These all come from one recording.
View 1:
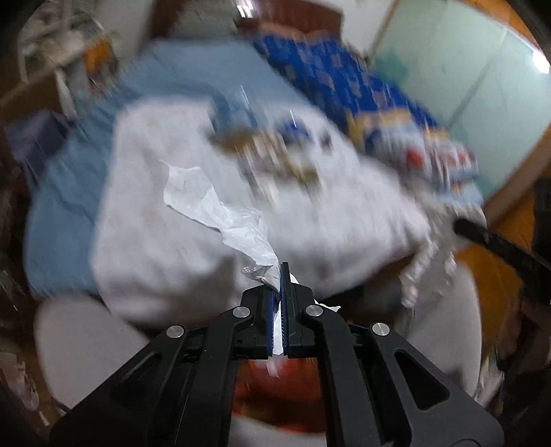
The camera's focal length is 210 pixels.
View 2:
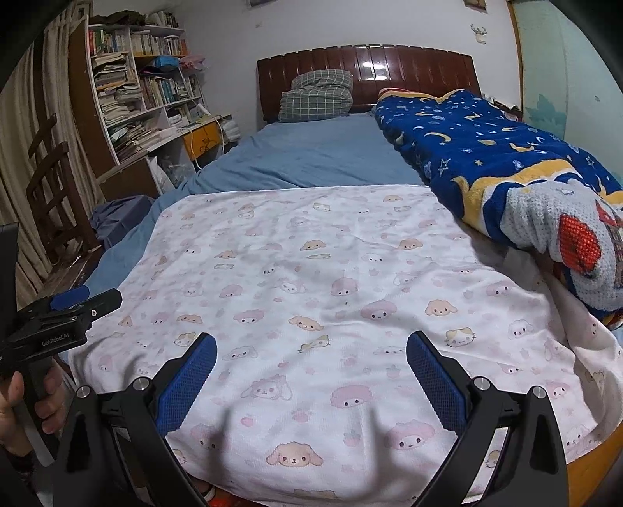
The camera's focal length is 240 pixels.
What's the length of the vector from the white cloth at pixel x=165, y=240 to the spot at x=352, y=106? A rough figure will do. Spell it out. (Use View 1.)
Sixty-five centimetres.

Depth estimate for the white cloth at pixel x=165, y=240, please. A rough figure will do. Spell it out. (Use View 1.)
Twenty-six centimetres.

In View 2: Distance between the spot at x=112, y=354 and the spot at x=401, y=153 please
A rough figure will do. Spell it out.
Eighty-five centimetres.

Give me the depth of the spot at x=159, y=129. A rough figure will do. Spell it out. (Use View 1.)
Forty centimetres.

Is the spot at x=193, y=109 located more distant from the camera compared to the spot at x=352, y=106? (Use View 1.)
No.

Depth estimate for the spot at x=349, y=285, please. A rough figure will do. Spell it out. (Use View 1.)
Thirty-three centimetres.

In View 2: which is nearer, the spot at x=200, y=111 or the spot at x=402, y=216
The spot at x=402, y=216.

